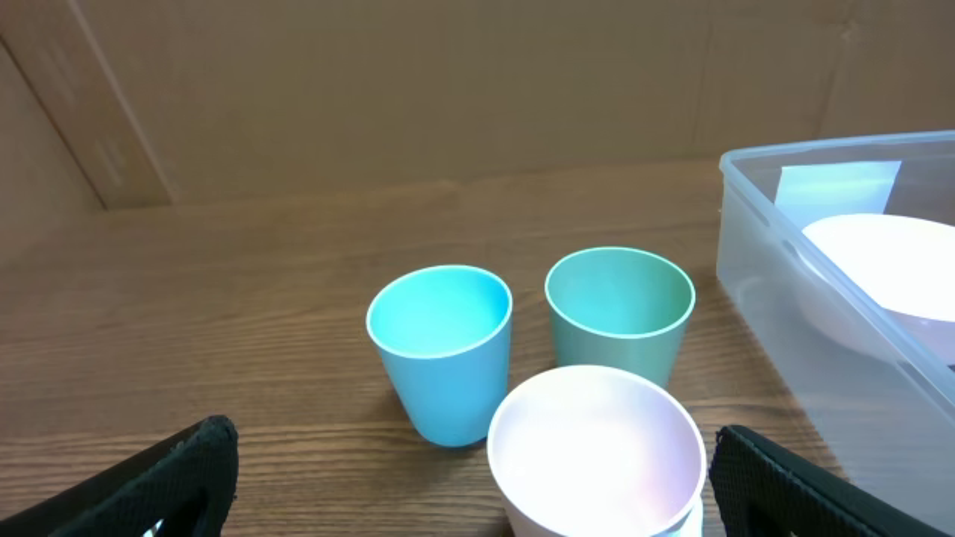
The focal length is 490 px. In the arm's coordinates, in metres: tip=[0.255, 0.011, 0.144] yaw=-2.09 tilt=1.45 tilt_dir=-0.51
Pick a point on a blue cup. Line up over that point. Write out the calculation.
Blue cup: pixel (439, 312)
Going straight down, the gripper lands: below the picture
Error right in the picture ≈ -0.033 m
Error up in the picture ≈ 0.167 m
Picture right, in the arm's axes = (cos(yaw), sin(yaw)) = (cos(-2.09), sin(-2.09)) = (-0.496, -0.868)
Picture up, in the arm's axes = (-sin(yaw), cos(yaw)) = (0.868, -0.496)
Move = error right × picture right + error up × picture up = -0.033 × (-0.496, -0.868) + 0.167 × (0.868, -0.496) = (0.161, -0.054) m
Goal = tip + move = (0.255, 0.011) + (0.161, -0.054) = (0.416, -0.043) m
Length of the move = √(0.161² + (-0.054)²) = 0.170 m
Lined up before moving (within 0.02 m)? 0.170 ≥ 0.02, so no
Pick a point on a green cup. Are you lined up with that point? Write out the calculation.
Green cup: pixel (621, 296)
Going straight down, the gripper lands: below the picture
Error right in the picture ≈ 0.077 m
Error up in the picture ≈ 0.176 m
Picture right, in the arm's axes = (cos(yaw), sin(yaw)) = (cos(-2.09), sin(-2.09)) = (-0.496, -0.868)
Picture up, in the arm's axes = (-sin(yaw), cos(yaw)) = (0.868, -0.496)
Move = error right × picture right + error up × picture up = 0.077 × (-0.496, -0.868) + 0.176 × (0.868, -0.496) = (0.115, -0.154) m
Goal = tip + move = (0.255, 0.011) + (0.115, -0.154) = (0.370, -0.143) m
Length of the move = √(0.115² + (-0.154)²) = 0.192 m
Lined up (within 0.02 m)? 0.192 ≥ 0.02, so no
